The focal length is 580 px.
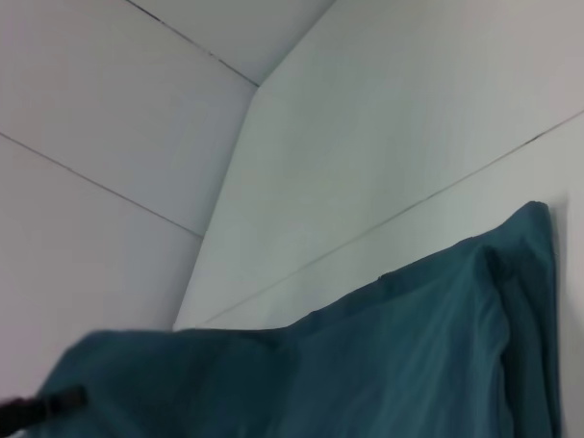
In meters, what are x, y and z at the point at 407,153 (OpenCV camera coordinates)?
(0.114, -0.064, 0.573)

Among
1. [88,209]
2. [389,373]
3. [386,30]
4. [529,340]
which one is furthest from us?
[88,209]

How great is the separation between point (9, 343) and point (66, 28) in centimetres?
57.1

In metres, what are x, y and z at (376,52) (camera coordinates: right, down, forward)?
(0.113, -0.222, 0.780)

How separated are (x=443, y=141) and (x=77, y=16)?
837mm

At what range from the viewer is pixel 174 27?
3.898 feet

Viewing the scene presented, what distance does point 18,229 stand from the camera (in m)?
0.932

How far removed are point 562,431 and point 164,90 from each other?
1.012 metres

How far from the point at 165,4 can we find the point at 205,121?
9.26 inches

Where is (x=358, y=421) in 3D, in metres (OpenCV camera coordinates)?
(0.048, 0.146, 0.424)

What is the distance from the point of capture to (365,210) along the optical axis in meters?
0.592

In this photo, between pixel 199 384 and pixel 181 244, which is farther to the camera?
pixel 181 244

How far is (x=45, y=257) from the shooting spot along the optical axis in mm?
940

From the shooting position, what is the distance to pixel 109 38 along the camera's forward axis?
1.120 metres

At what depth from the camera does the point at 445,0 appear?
668 mm

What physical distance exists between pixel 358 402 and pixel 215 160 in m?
0.816

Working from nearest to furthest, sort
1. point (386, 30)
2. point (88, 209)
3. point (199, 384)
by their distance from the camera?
point (199, 384) → point (386, 30) → point (88, 209)

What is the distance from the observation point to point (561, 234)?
35.7cm

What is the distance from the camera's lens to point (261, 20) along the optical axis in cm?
114.6

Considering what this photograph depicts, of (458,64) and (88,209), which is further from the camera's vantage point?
(88,209)

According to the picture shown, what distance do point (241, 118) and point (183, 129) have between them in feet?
0.485

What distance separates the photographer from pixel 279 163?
2.993ft
